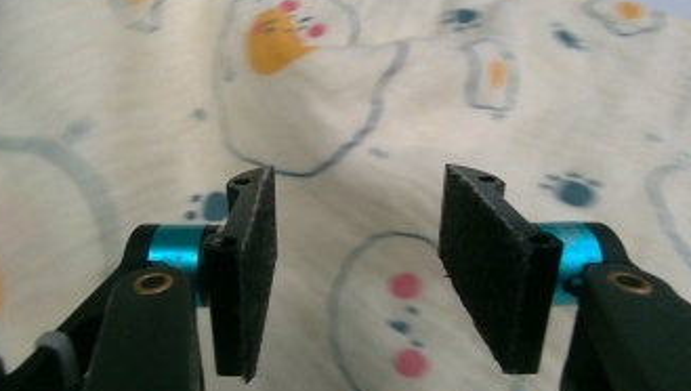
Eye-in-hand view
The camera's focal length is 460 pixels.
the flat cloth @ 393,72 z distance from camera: 189 mm.
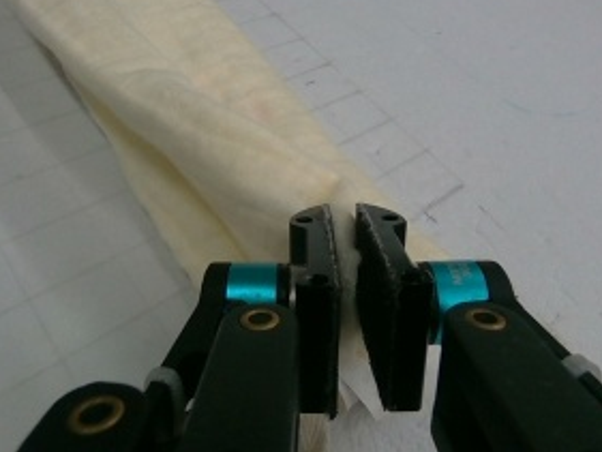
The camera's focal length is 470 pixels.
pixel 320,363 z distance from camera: 76 mm.
